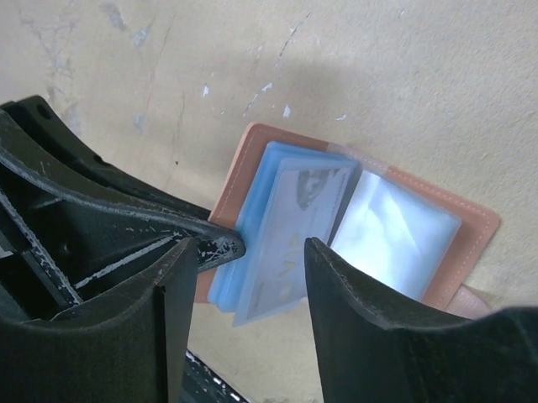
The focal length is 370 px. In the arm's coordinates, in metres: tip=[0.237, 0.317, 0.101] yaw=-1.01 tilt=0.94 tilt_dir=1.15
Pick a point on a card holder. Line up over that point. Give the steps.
Card holder: at (471, 225)
Going straight down, the gripper lands at: (312, 223)
Offset right in the picture ≈ 0.069 m
Offset up in the picture ≈ 0.001 m
Picture right, in the arm's axes = (cos(yaw), sin(yaw)) = (cos(-1.01), sin(-1.01)) = (0.532, -0.847)
Picture up, in the arm's axes = (-sin(yaw), cos(yaw)) = (0.847, 0.532)
Move = offset right × picture right + offset up × picture up = 0.069 × (0.532, -0.847) + 0.001 × (0.847, 0.532) = (0.038, -0.058) m
New position = tip + move = (0.237, 0.317) + (0.038, -0.058) = (0.275, 0.259) m
Distance to move = √(0.038² + (-0.058)²) = 0.069 m
Lined up already (within 0.02 m)? 0.069 ≥ 0.02, so no
